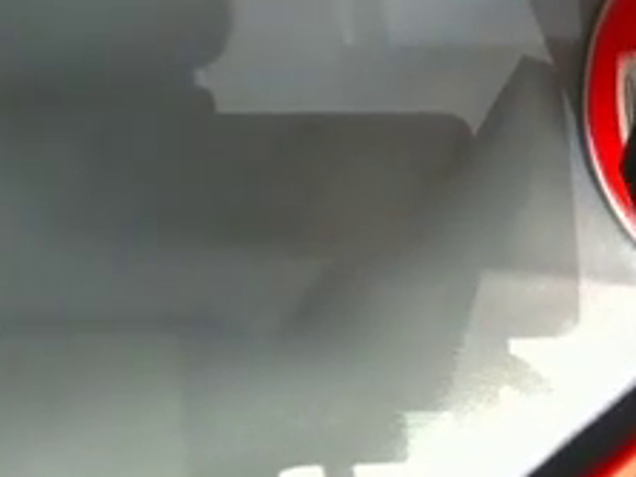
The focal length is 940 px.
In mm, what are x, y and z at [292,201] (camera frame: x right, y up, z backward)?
(-5, 6, -157)

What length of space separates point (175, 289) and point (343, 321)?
0.094ft

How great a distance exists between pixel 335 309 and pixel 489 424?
32mm

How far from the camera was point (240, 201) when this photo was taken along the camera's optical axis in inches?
6.12

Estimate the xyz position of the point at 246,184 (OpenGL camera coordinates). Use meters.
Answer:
(-0.012, 0.009, -0.155)

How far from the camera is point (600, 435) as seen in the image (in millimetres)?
165

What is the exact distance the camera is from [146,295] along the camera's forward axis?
0.504ft

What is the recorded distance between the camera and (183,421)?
155 mm

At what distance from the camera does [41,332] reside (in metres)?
0.152

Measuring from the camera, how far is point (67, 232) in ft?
0.497

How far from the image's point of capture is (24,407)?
0.498ft

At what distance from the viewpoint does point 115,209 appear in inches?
6.00

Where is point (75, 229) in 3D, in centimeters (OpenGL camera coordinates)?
(-4.1, 0.1, -15.2)

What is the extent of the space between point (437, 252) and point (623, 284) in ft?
0.105

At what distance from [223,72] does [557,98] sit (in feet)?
0.184

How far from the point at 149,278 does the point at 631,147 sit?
0.249 ft

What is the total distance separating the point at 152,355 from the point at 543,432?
0.219 feet

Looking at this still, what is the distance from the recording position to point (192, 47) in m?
0.153
